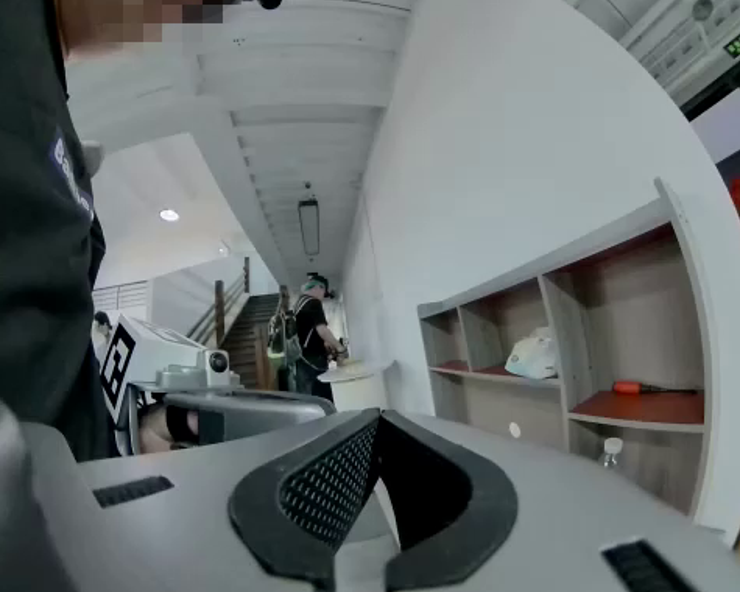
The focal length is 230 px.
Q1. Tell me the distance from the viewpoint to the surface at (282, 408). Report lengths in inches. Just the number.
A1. 4.5

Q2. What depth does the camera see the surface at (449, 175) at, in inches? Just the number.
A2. 34.4

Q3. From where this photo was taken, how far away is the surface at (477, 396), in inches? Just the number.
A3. 31.6

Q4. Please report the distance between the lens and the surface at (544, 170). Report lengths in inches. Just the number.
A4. 17.9

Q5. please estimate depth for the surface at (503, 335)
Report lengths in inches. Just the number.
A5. 26.1

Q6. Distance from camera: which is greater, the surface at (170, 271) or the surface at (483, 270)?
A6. surface at (170, 271)

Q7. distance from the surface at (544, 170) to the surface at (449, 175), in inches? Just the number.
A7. 18.6

